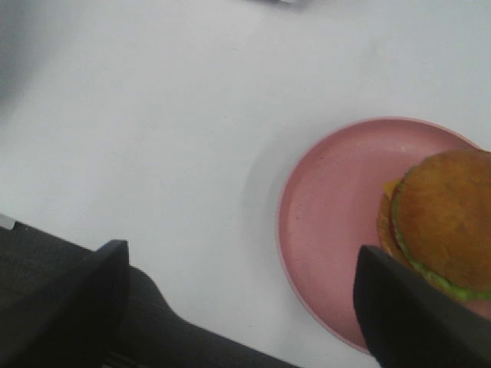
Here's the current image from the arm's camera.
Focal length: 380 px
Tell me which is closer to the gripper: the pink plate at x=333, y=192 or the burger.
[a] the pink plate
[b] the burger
[b] the burger
